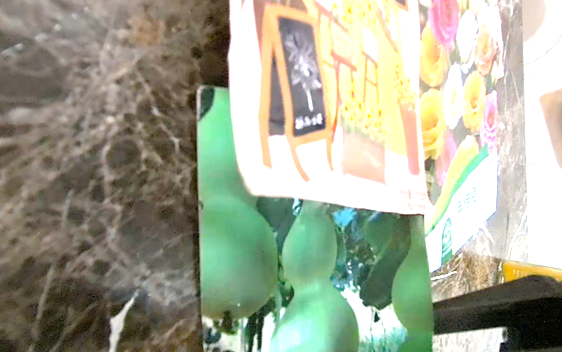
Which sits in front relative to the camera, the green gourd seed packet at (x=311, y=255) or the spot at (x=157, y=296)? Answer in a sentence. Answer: The spot at (x=157, y=296) is closest.
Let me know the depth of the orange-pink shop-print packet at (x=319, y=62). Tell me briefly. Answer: Close to 10.1cm.
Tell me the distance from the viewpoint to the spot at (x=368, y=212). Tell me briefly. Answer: Somewhere near 12.6cm.
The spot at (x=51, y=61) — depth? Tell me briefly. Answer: About 7.0cm.
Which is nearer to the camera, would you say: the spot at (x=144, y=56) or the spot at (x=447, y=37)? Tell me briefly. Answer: The spot at (x=144, y=56).
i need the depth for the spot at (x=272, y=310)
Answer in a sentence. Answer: The spot at (x=272, y=310) sits about 10.6cm away.
